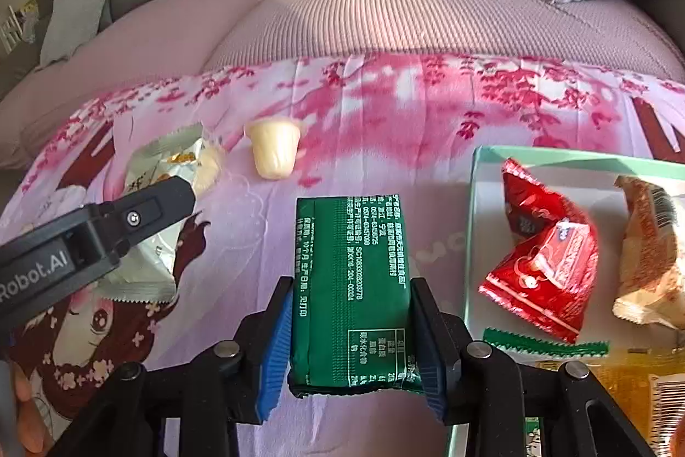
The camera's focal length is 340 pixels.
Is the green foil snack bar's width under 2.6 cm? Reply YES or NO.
NO
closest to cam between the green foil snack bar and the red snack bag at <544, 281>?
the green foil snack bar
